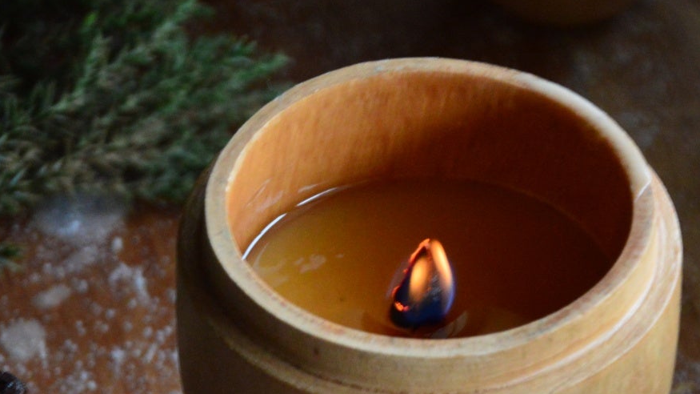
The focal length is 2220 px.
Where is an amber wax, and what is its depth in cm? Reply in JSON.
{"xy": [402, 219], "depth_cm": 40.2}
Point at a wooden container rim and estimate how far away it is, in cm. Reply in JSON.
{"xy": [428, 353], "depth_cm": 34.4}
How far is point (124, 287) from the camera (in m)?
0.499
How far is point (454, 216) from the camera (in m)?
0.403
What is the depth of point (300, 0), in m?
0.583
